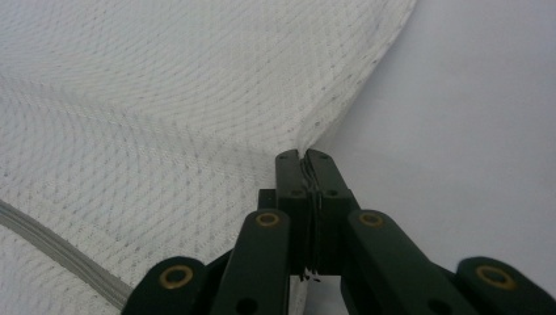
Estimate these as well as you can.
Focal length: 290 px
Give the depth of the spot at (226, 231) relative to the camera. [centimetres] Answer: The z-distance from the camera to the spot at (226, 231) is 12.0 cm.
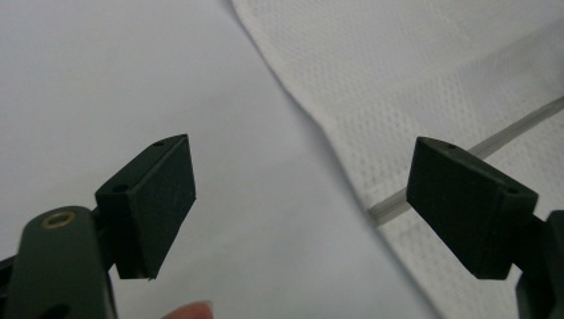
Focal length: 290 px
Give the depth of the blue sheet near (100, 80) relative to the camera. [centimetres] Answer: The z-distance from the camera to the blue sheet near (100, 80) is 19.7 cm.
